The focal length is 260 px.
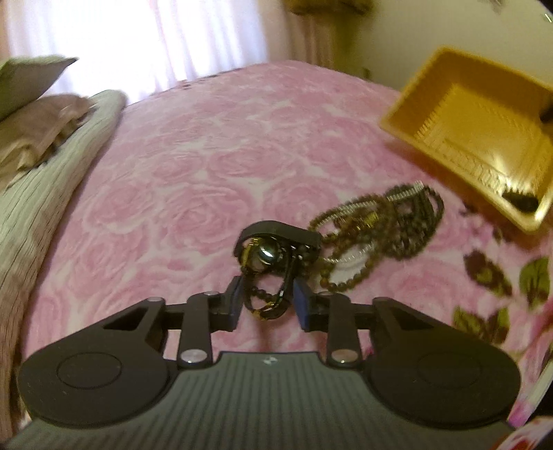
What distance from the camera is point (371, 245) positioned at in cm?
21.0

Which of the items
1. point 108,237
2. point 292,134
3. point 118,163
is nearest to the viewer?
point 108,237

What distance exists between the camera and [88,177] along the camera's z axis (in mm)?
467

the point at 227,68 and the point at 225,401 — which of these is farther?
the point at 227,68

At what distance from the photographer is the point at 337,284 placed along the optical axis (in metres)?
0.20

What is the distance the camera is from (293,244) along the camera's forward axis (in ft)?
0.66

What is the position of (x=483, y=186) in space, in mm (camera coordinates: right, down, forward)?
(228, -35, 204)

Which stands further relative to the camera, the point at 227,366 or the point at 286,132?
the point at 286,132

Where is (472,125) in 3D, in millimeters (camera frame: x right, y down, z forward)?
(312, -144, 284)

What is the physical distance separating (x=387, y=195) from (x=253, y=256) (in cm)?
16.4

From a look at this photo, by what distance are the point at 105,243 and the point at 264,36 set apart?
184.7cm

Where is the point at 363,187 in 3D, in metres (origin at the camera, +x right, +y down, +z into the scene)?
(0.112, -0.038, 0.292)

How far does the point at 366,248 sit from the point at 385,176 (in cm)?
13.6

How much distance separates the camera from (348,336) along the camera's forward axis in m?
0.07

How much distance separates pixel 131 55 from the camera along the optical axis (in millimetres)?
1311

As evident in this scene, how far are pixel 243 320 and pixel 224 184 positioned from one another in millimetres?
203

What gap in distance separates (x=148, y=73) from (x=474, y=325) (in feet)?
6.47

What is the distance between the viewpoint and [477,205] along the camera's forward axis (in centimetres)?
23.4

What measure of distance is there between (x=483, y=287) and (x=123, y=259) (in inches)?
14.34

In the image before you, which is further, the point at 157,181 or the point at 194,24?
the point at 194,24

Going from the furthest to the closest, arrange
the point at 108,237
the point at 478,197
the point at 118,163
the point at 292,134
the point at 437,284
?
the point at 118,163, the point at 292,134, the point at 108,237, the point at 478,197, the point at 437,284

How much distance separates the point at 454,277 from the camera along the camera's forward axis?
0.18 meters

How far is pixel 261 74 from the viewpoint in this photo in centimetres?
93.8
